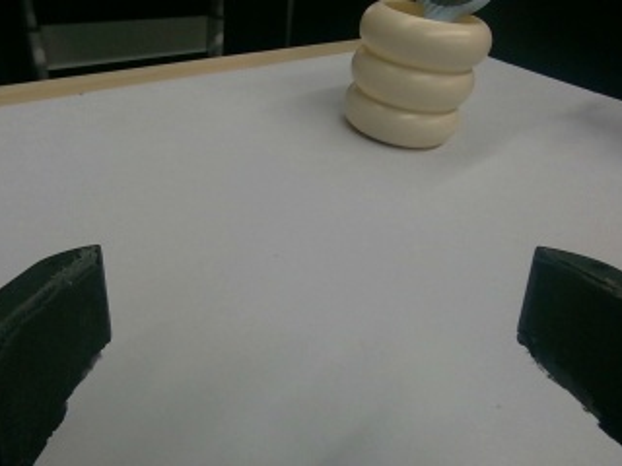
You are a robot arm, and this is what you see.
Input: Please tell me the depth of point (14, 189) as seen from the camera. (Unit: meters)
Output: 0.236 meters
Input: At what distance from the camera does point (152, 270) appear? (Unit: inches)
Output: 8.2 inches
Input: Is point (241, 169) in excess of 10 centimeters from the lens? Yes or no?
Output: yes
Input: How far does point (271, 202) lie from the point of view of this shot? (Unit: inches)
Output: 10.8 inches
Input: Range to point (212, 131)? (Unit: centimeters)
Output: 33.5 centimeters
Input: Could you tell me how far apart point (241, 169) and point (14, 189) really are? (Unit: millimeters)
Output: 142 millimeters
